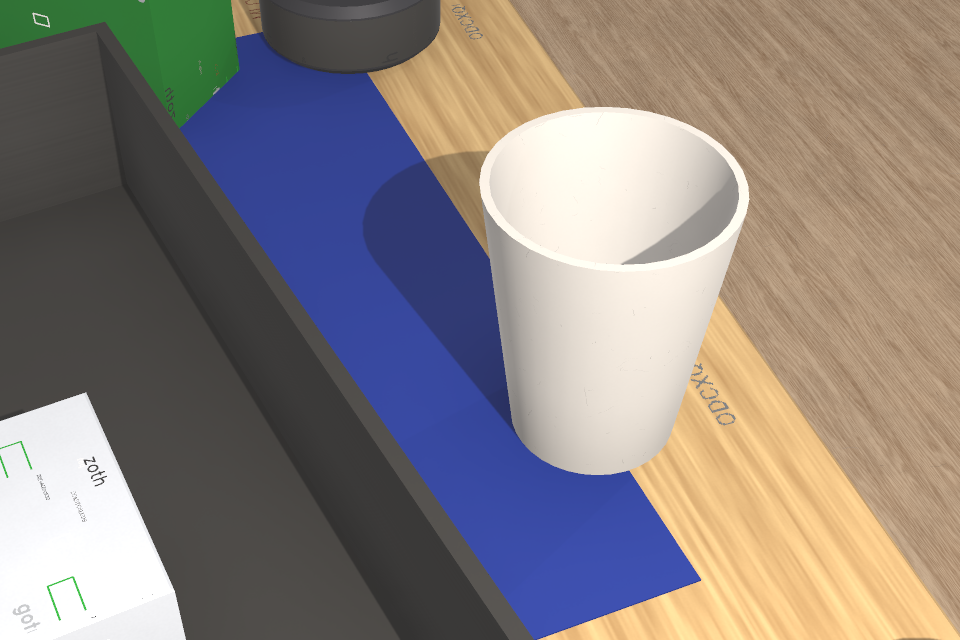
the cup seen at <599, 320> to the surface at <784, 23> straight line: 70.2 inches
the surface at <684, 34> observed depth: 81.0 inches
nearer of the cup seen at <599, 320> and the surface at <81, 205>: the cup seen at <599, 320>
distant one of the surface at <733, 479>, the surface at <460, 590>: the surface at <733, 479>
